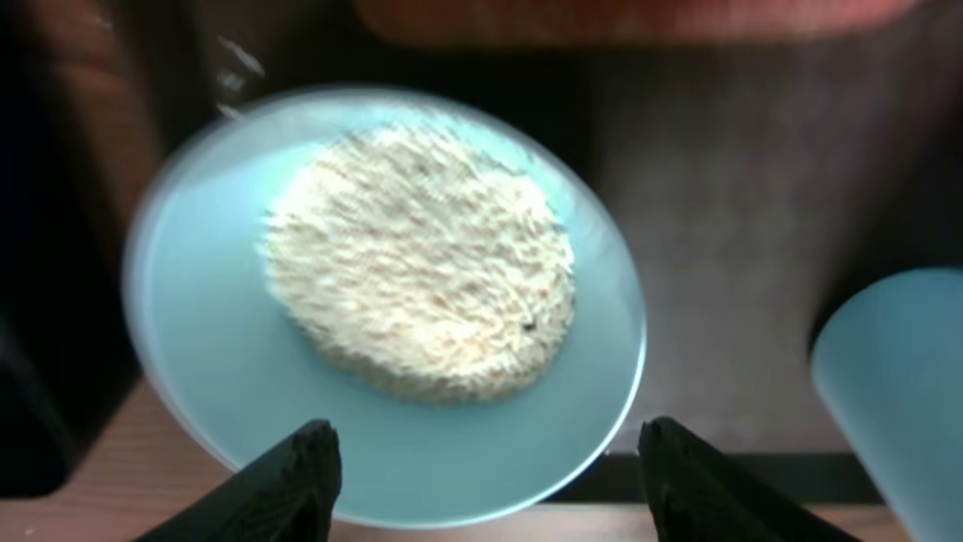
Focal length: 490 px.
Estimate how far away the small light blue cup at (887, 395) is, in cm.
14.1
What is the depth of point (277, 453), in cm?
7.6
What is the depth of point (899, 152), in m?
0.14
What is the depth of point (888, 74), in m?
0.13
